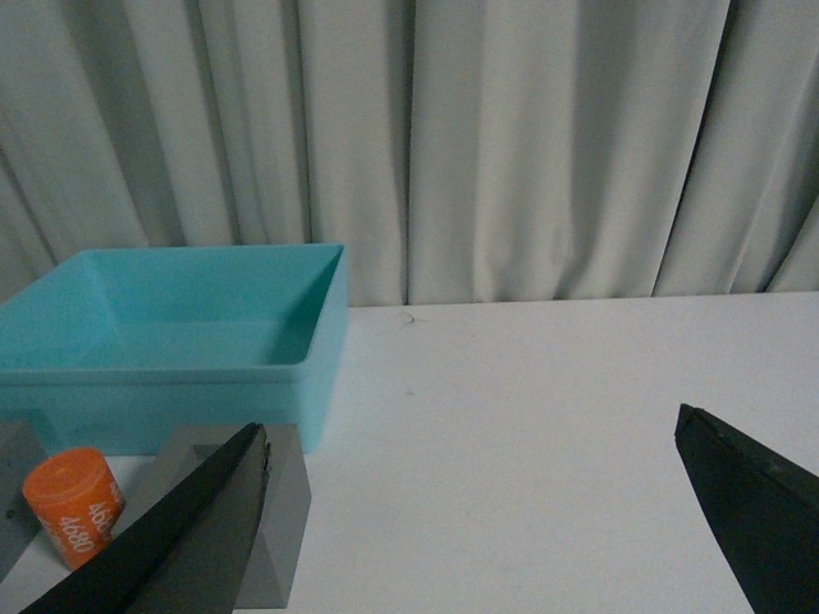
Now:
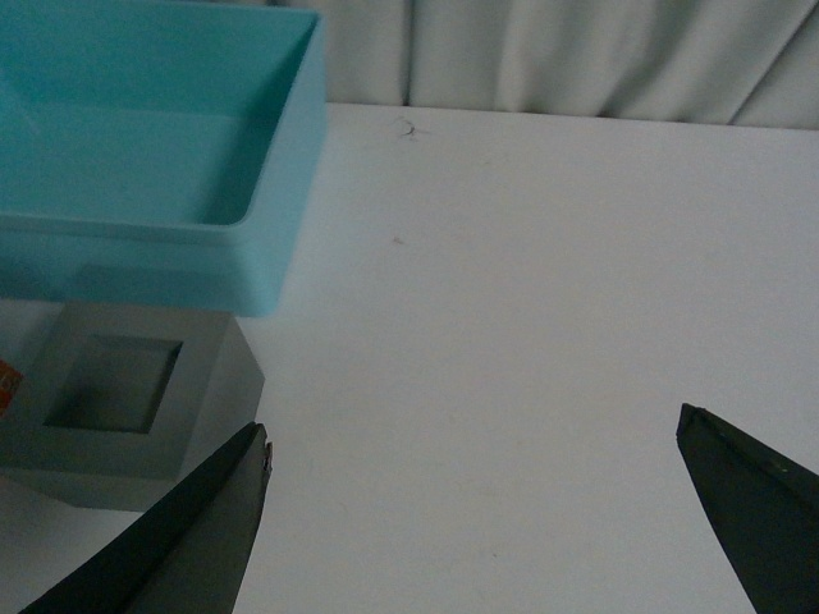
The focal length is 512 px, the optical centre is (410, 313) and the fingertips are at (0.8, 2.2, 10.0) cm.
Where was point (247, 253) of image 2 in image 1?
[303, 391]
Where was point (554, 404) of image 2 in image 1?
[552, 496]
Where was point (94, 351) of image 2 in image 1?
[193, 460]
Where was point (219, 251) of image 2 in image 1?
[283, 387]
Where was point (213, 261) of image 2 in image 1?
[276, 397]
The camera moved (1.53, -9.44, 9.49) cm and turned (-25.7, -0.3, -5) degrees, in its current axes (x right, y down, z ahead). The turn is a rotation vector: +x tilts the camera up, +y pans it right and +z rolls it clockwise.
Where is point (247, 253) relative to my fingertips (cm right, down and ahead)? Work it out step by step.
Same point in image 1: (303, 391)
Lens distortion: small
Corrected for the turn = (303, 391) rotated by (25.7, 0.3, 5) degrees = (306, 146)
Disparity in y = 146 - 253 = -107 px
Pixels from centre = 146 - 313 = -167 px
Depth = (focal length * move down - pixels from centre * move ahead) / disparity = (512 * (-9.44) - (-167) * 9.49) / (-107) = (-4833.28 - (-1584.83)) / (-107) = -3248.45 / (-107) = 30.4 cm
Right of the camera = (x - centre x) * depth / focal length = (247 - 410) * 30.4 / 512 = -9.7 cm
Down from the camera = (y - centre y) * depth / focal length = (253 - 313) * 30.4 / 512 = -3.6 cm
Offset = (right, down, depth) - fingertips = (-9.7, -3.6, 30.4) - (0.8, 2.2, 10.0) = (-10.5, -5.8, 20.4) cm
Would closing now pinch that exact spot? no
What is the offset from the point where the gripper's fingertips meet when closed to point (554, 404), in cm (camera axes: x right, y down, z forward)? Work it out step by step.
Same point in image 1: (552, 496)
Lens distortion: small
Corrected for the turn = (552, 496) rotated by (25.7, 0.3, 5) degrees = (541, 270)
Disparity in y = 270 - 404 = -134 px
Pixels from centre = 270 - 313 = -43 px
Depth = (focal length * move down - pixels from centre * move ahead) / disparity = (512 * (-9.44) - (-43) * 9.49) / (-134) = (-4833.28 - (-408.07)) / (-134) = -4425.21 / (-134) = 33.0 cm
Right of the camera = (x - centre x) * depth / focal length = (554 - 410) * 33.0 / 512 = 9.3 cm
Down from the camera = (y - centre y) * depth / focal length = (404 - 313) * 33.0 / 512 = 5.9 cm
Offset = (right, down, depth) - fingertips = (9.3, 5.9, 33.0) - (0.8, 2.2, 10.0) = (8.5, 3.7, 23.0) cm
Would closing now pinch that exact spot? no
